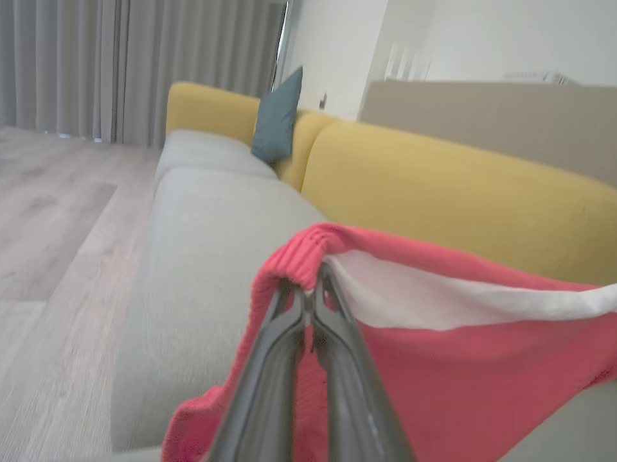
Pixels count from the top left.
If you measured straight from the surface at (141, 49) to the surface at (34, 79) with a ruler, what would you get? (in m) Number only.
0.95

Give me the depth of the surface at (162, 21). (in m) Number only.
2.85

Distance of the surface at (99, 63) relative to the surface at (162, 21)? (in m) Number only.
0.68

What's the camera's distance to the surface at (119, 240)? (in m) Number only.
1.31

